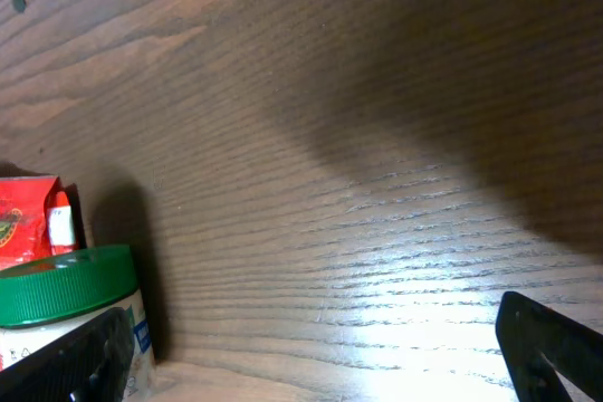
1. How far are you from the jar? Measure from the fingertips. I need it in meters.
0.137
